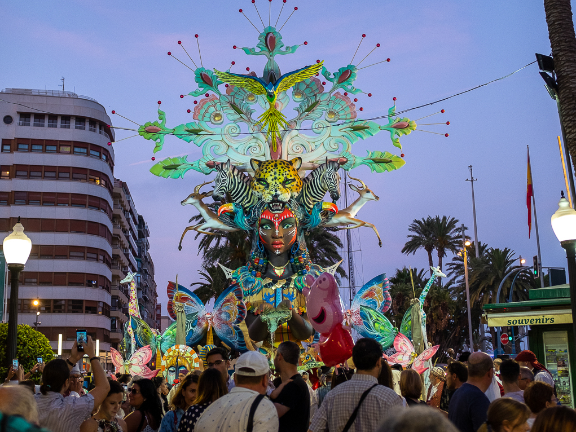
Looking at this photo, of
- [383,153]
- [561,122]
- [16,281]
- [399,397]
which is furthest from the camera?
[383,153]

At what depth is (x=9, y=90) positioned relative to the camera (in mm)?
64768

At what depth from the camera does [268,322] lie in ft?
63.1

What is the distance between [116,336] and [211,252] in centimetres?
3793

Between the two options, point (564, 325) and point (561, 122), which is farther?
point (564, 325)

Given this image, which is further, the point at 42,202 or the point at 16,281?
the point at 42,202

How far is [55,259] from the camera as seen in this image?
2342 inches

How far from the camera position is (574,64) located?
12.5 meters

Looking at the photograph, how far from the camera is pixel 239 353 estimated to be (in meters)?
20.2

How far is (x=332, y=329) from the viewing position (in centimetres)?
936

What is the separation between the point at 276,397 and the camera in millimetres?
5718

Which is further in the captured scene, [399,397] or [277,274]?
[277,274]

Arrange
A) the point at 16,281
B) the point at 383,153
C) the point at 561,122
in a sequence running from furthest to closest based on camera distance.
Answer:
the point at 383,153 > the point at 561,122 > the point at 16,281

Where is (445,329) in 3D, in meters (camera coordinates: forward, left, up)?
(55.96, -12.81, -9.22)

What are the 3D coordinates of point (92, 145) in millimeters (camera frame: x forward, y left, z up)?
(63168, 18043, 6493)

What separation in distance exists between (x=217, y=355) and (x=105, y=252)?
2322 inches

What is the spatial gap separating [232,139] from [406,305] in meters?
31.5

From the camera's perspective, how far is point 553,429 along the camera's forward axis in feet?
12.4

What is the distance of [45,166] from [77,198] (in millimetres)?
4024

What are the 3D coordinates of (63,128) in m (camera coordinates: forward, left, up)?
(61.75, 20.31, 7.93)

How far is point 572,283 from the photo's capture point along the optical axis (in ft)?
31.9

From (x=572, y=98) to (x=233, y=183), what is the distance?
35.5ft

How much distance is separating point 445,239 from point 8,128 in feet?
129
